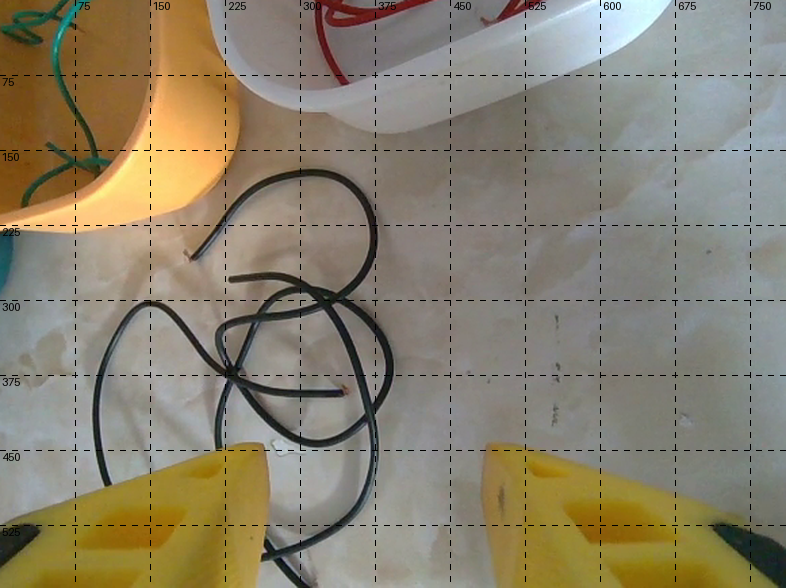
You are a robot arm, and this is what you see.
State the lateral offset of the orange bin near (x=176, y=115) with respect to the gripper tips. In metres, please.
left 0.073 meters
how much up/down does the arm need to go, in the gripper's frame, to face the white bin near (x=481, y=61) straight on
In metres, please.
up 0.060 meters
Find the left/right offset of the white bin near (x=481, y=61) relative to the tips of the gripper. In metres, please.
right 0.031 meters
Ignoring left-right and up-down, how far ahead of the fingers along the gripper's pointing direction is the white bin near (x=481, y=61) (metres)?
roughly 0.094 meters
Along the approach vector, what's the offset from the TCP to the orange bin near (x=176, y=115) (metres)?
roughly 0.135 meters
